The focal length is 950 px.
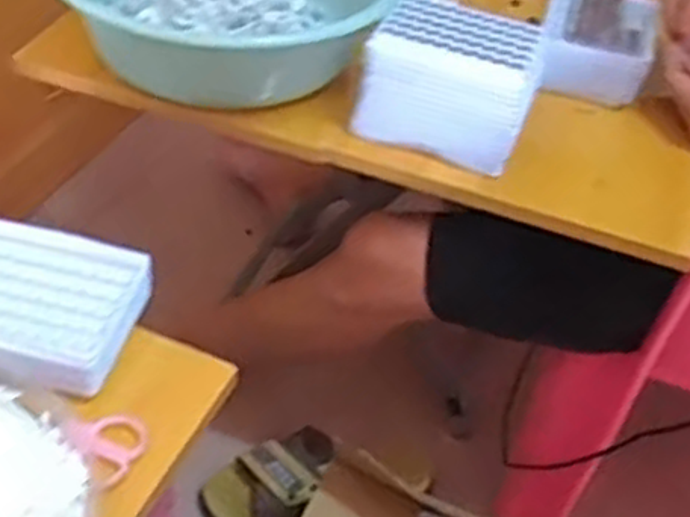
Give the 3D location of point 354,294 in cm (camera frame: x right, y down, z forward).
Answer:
(0.8, 3.5, 93.5)

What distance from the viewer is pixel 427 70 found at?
73.9 centimetres

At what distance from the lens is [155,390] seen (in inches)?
23.37

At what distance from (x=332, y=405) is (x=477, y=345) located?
8.14 inches

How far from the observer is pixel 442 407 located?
116.3 cm

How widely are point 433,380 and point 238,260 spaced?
412 millimetres

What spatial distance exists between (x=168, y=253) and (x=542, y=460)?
2.228ft

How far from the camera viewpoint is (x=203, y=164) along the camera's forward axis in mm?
1364

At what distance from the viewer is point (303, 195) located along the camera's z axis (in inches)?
55.59

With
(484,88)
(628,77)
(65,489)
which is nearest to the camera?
(65,489)

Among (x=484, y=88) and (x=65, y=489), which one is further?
(x=484, y=88)

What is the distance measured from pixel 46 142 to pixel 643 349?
820mm

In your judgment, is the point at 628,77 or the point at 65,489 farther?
the point at 628,77

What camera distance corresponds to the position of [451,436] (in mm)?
1170

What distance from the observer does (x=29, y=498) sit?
467mm

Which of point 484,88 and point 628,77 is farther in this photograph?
point 628,77

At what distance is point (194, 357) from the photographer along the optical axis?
0.600 m

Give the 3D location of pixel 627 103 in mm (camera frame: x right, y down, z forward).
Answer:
(245, -135, 846)

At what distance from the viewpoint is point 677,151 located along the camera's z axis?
829 mm

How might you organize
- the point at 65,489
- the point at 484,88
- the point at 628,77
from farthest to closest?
1. the point at 628,77
2. the point at 484,88
3. the point at 65,489

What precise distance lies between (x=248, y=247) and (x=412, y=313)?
0.546 m

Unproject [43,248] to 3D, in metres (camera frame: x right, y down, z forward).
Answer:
(-0.194, -0.006, 0.598)
